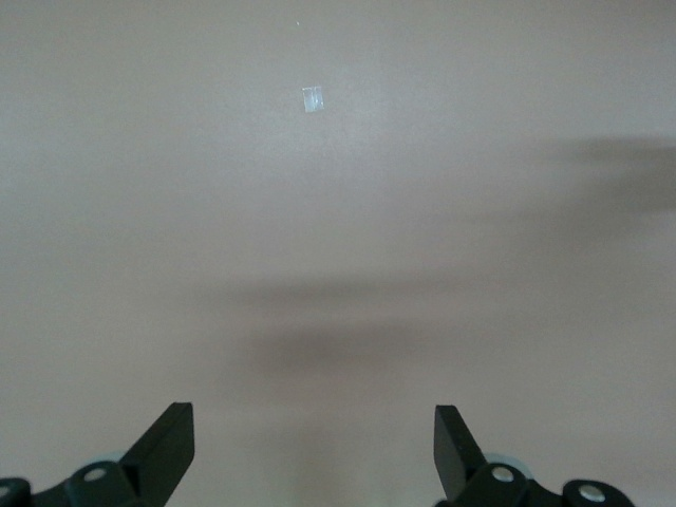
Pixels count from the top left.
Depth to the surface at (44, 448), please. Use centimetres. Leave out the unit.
61.1

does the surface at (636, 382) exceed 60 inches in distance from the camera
no

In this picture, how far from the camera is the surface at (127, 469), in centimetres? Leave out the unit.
11.2

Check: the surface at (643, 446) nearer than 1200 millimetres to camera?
yes

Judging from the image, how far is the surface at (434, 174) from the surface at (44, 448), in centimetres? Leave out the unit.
69.8

